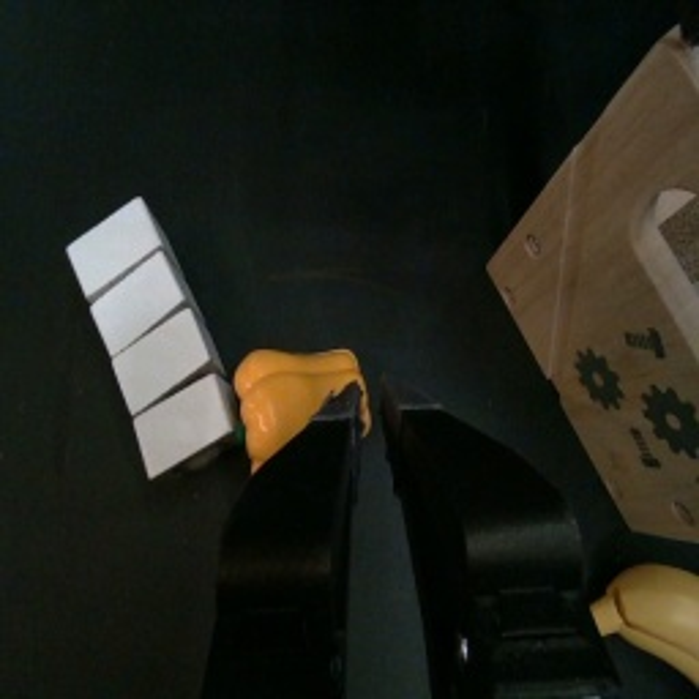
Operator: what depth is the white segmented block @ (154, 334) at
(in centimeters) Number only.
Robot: 17.2
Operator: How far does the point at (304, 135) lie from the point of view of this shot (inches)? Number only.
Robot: 9.3
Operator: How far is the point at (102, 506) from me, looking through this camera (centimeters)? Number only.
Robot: 19.4
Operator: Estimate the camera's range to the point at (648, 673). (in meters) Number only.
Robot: 0.196
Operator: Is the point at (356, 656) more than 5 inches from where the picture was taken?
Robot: yep
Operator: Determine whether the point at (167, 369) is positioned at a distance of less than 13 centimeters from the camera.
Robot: nope
